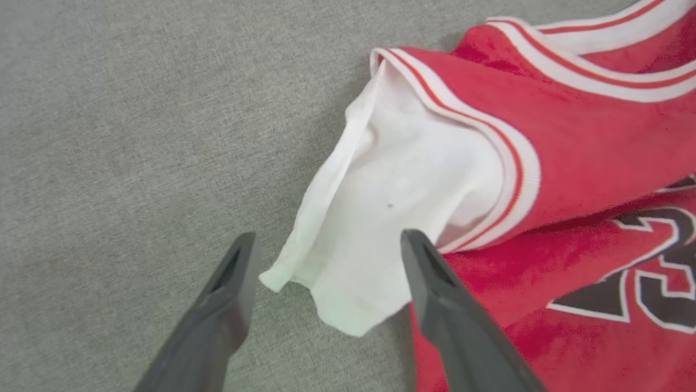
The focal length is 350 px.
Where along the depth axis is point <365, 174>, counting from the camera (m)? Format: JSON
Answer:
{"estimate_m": 0.163}
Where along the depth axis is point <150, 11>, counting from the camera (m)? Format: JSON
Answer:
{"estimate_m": 0.207}
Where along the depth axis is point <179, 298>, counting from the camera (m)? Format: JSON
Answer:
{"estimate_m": 0.173}
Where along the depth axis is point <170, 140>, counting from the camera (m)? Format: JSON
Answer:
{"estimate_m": 0.189}
